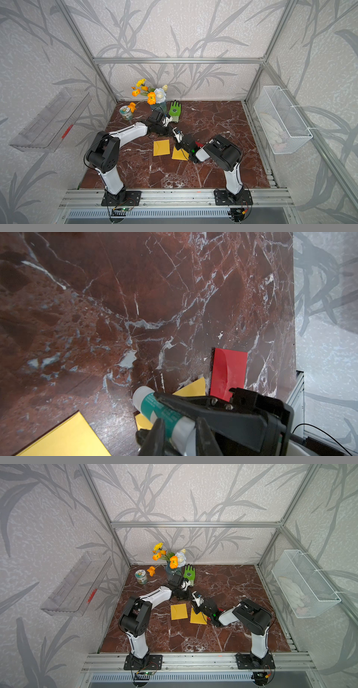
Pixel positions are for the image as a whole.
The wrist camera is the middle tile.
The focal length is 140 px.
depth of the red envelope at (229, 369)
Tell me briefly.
It's roughly 0.263 metres from the lens.
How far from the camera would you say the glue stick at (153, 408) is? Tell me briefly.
Approximately 0.126 metres.
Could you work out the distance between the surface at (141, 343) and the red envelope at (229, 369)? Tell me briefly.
I get 0.174 metres.
